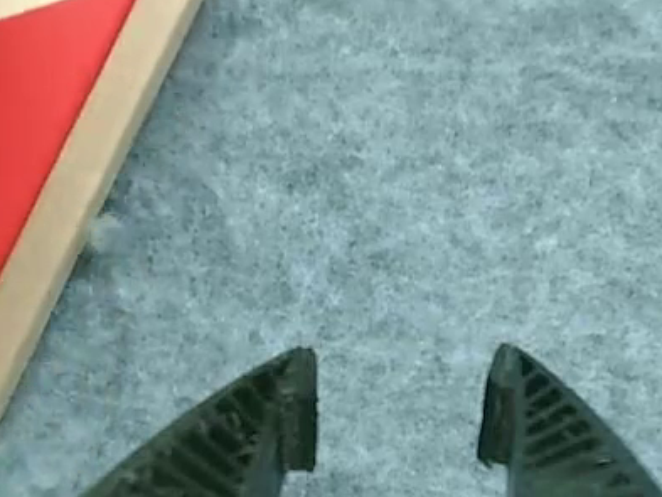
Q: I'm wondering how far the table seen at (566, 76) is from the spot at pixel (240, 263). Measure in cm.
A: 8.1 centimetres.
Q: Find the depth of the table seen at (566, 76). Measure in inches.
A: 6.4 inches.
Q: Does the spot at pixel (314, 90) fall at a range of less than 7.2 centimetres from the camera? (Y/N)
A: N.
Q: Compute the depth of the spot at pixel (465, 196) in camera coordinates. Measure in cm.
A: 16.0 centimetres.
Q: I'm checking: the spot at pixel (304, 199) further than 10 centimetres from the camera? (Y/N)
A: Y.
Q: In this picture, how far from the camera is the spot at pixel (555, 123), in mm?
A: 161 millimetres.
